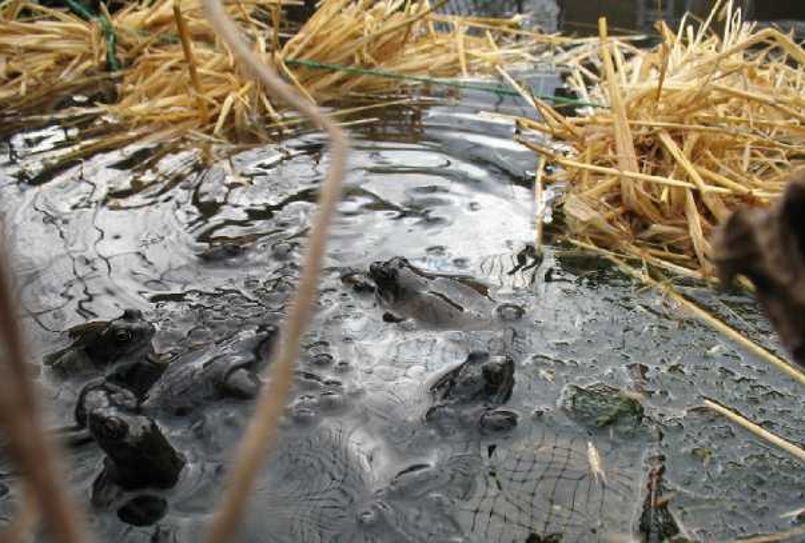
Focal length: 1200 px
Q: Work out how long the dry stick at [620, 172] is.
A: around 15.3 cm
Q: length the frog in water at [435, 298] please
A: Looks like 7.9 cm.
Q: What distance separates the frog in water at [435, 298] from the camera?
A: I'd estimate 60.0 cm.
